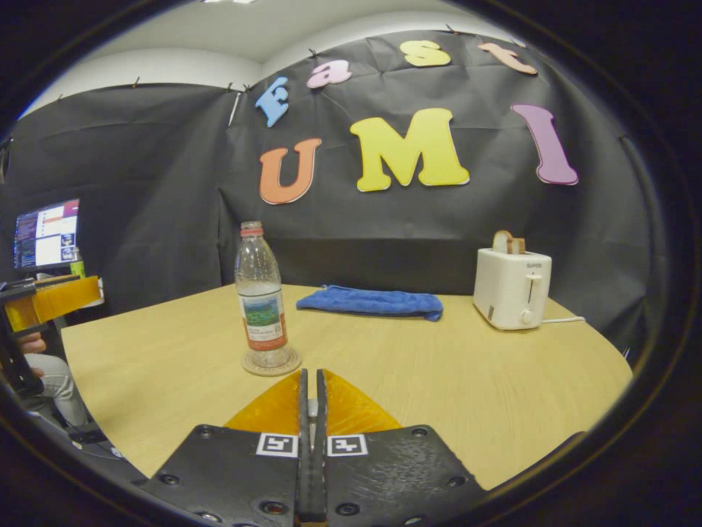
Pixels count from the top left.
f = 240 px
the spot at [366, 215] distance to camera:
0.71m
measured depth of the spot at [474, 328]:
0.40m
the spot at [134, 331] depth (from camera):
0.33m
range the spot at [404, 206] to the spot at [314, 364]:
0.54m
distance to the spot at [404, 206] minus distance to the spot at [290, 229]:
-0.18m
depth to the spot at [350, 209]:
0.73m
